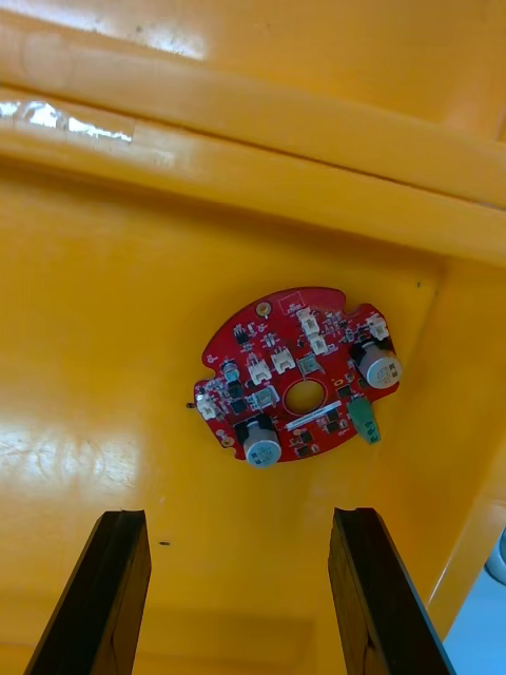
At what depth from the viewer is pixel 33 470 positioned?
0.204 metres

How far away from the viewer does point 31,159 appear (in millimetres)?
104

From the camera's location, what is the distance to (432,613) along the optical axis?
0.162 m

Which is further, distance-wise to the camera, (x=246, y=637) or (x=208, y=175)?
(x=246, y=637)

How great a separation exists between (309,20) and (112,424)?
0.617 ft

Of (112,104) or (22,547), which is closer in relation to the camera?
(112,104)

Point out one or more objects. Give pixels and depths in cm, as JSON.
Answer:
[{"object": "round red circuit board", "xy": [302, 374], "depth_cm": 18.4}]

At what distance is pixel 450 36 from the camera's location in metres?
0.156

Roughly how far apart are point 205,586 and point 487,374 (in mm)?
192

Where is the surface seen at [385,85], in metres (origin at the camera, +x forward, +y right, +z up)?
(0.160, 0.055, 0.094)

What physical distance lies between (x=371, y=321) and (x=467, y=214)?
0.070 metres

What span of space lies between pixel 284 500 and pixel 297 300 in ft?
0.374

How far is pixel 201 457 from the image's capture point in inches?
8.15

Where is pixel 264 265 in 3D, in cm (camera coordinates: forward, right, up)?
(17.9, 0.9, 2.7)

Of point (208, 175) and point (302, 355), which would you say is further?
point (302, 355)

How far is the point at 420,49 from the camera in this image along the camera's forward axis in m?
0.156

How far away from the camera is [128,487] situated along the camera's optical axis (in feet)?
0.690

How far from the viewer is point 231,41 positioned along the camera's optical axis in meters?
0.152
